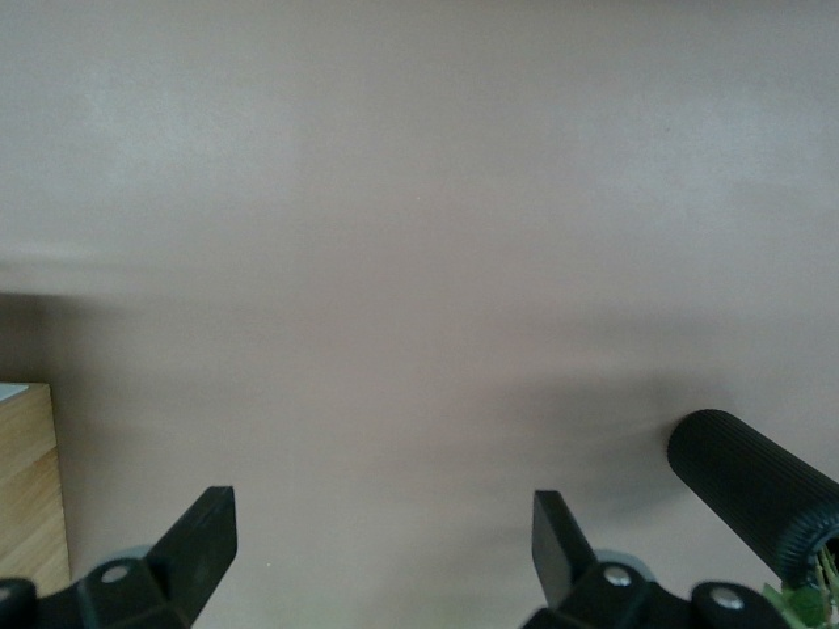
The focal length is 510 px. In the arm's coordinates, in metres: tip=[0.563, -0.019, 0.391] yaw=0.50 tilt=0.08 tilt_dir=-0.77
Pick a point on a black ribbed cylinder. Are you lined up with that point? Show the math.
Black ribbed cylinder: pixel (776, 501)
Where the gripper would land: (401, 304)
Error right in the image ~ 0.320 m
Error up in the image ~ -0.149 m
Image right, in the arm's axes = (cos(yaw), sin(yaw)) = (cos(0.50), sin(0.50)) = (0.878, 0.479)
Image up, in the arm's axes = (-sin(yaw), cos(yaw)) = (-0.479, 0.878)
Move = error right * image right + error up * image up = 0.320 * (0.878, 0.479) + (-0.149) * (-0.479, 0.878) = (0.352, 0.022) m
Goal = tip + move = (0.563, -0.019) + (0.352, 0.022) = (0.915, 0.003) m
Distance to move = sqrt(0.352**2 + 0.022**2) = 0.353 m
Lined up (within 0.02 m)? 0.353 >= 0.02, so no
